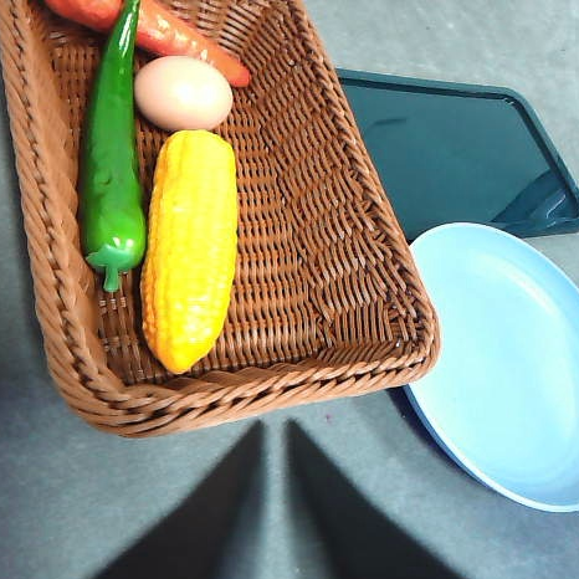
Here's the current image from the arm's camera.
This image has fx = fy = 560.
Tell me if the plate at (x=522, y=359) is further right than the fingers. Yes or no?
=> yes
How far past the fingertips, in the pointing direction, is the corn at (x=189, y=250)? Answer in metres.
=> 0.163 metres
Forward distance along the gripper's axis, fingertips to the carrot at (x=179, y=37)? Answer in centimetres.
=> 28.4 centimetres
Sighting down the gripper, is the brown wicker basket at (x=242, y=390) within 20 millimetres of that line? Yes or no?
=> no
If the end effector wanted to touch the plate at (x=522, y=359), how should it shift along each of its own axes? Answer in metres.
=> right 0.179 metres, down 0.116 metres, forward 0.268 metres
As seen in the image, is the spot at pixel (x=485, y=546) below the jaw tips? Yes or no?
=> yes
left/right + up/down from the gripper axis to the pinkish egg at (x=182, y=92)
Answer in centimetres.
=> left 5.6 centimetres, up 6.8 centimetres
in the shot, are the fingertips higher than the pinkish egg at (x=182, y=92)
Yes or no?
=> no
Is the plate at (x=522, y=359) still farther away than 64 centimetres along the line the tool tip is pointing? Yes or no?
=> no
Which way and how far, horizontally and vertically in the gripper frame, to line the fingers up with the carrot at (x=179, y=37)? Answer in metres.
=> left 0.062 metres, up 0.100 metres
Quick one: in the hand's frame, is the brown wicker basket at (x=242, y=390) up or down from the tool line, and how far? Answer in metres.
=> down 0.050 metres
